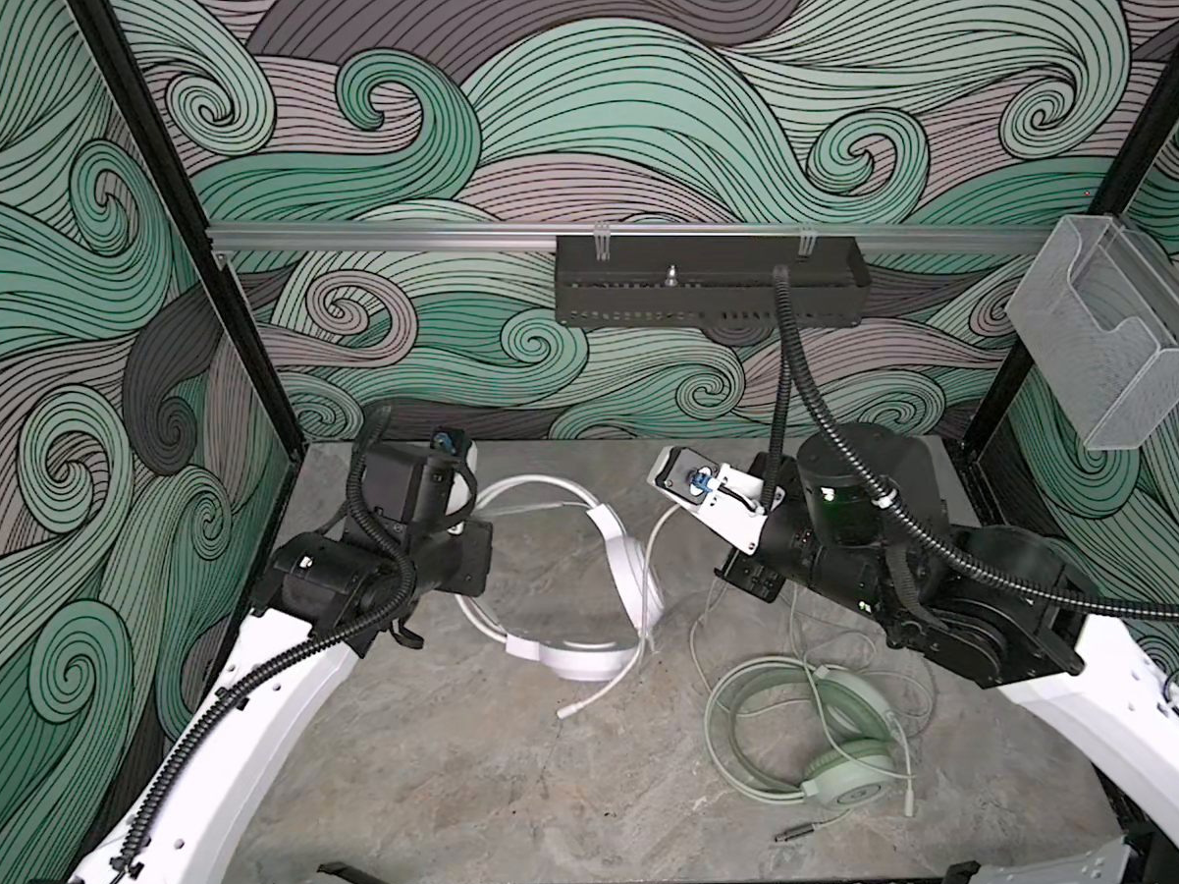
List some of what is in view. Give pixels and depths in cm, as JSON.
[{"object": "green headphone cable", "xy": [717, 703], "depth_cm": 93.1}, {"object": "green over-ear headphones", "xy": [854, 769], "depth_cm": 78.6}, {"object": "black perforated metal tray", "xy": [722, 281], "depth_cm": 98.0}]
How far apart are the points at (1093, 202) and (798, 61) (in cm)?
46.2
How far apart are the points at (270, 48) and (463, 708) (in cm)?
82.7
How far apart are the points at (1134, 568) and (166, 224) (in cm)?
133.5
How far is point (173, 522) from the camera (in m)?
0.941
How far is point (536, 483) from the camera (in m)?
0.714
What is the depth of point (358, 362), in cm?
117.8
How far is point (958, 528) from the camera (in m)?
0.445
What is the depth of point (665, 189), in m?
0.950
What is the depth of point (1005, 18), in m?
0.798
